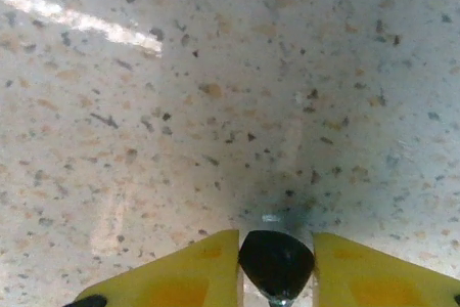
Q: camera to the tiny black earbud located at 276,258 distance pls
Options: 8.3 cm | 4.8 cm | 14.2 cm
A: 8.3 cm
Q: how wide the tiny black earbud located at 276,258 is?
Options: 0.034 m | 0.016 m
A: 0.016 m
